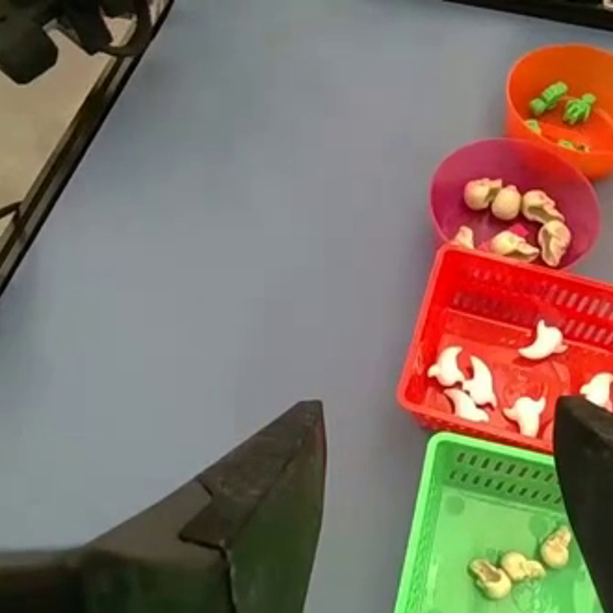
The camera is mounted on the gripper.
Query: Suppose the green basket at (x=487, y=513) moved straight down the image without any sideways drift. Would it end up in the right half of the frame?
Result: Yes.
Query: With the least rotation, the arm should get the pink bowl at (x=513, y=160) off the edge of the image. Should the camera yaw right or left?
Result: Left.
